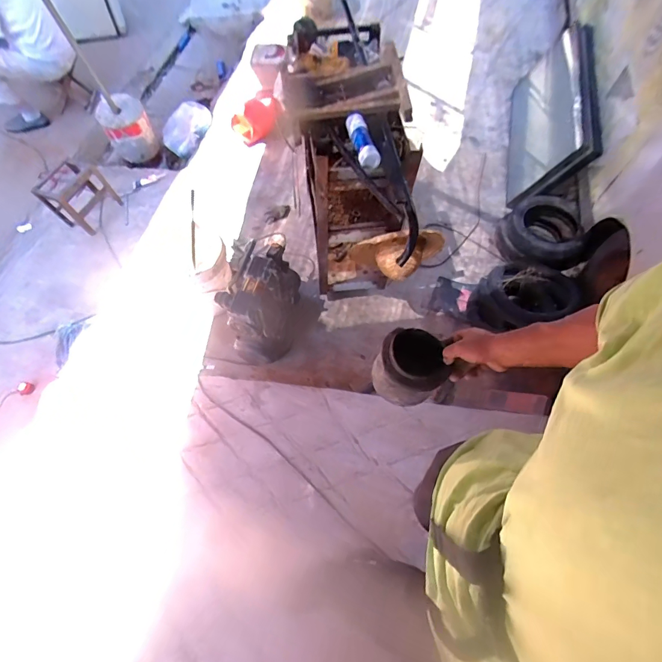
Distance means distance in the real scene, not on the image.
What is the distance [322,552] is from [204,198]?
188.0cm

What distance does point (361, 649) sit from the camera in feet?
4.017

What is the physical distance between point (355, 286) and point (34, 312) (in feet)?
5.838

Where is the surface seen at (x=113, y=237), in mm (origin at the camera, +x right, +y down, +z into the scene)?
(-1241, -534, 2260)

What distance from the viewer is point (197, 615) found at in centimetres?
133.1

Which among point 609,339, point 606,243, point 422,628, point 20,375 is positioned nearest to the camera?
point 609,339

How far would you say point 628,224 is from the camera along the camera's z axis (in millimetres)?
1685

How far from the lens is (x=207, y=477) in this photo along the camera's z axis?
1.548 meters

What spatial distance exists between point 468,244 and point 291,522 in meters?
1.664

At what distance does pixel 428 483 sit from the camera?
80.3cm

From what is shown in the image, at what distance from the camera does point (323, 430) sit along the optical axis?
59.06 inches

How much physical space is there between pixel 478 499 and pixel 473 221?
2.110 meters

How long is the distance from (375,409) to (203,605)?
0.890 meters

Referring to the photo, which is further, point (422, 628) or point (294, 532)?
point (294, 532)

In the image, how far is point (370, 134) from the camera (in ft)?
4.014

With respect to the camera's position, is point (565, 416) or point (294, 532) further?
point (294, 532)

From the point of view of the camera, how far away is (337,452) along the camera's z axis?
1.460 m

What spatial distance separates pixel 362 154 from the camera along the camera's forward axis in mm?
1201

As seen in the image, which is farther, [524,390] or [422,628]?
[524,390]

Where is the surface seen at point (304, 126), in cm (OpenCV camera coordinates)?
(-8.6, -66.0, 127.5)

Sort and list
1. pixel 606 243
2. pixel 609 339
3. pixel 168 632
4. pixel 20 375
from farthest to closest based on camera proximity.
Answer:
1. pixel 20 375
2. pixel 606 243
3. pixel 168 632
4. pixel 609 339

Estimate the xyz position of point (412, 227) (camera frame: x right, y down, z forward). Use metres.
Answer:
(0.252, -0.321, 1.226)

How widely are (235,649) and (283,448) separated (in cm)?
64.3
